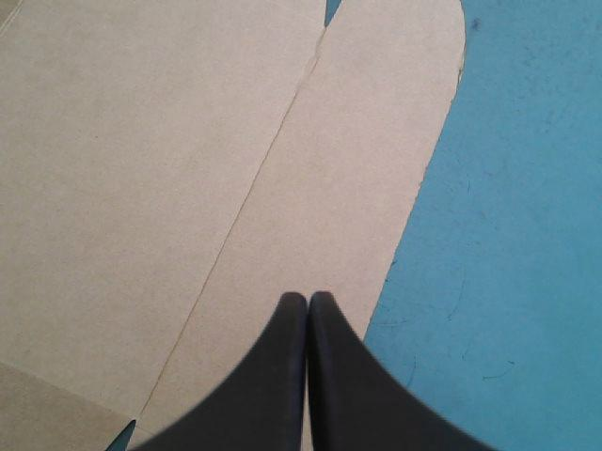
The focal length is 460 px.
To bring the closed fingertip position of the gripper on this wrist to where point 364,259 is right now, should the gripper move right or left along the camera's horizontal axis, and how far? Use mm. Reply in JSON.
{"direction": "right", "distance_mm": 38}

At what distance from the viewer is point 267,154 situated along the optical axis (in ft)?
0.988

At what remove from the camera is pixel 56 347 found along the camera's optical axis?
0.263 meters

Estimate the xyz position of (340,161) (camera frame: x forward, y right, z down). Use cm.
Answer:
(30.3, 2.7, -2.8)

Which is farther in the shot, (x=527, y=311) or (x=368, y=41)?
(x=368, y=41)

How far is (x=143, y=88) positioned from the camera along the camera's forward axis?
0.307 meters

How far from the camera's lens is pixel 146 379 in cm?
26.2

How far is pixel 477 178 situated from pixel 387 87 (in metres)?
0.086

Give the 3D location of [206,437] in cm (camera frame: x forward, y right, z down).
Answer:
(6.1, -1.2, 3.1)

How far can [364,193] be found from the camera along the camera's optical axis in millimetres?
299

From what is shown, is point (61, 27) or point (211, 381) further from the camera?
point (61, 27)

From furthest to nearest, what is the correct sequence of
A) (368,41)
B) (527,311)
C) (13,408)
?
(368,41) → (527,311) → (13,408)

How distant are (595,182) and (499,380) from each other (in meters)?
0.145

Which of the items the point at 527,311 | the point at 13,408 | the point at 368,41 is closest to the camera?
the point at 13,408

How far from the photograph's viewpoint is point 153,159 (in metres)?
0.295

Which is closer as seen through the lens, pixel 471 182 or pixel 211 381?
pixel 211 381

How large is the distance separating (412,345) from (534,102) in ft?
0.610

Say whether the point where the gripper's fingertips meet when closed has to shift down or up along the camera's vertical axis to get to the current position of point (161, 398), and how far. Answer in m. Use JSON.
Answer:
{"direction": "down", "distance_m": 0.076}

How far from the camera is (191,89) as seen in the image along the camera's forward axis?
30.9 centimetres

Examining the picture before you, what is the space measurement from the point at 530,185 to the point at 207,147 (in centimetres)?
21.2

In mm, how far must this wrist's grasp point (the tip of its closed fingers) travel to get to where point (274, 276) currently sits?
160

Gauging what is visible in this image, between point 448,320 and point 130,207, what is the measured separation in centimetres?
20.5

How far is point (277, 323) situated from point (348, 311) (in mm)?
186

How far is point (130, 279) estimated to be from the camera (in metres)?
0.275

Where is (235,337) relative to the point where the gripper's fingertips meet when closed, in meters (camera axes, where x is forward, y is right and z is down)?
(0.148, -0.039, 0.046)

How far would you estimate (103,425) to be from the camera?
10.02 inches

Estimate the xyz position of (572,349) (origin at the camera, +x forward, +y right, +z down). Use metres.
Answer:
(0.282, 0.163, 0.087)
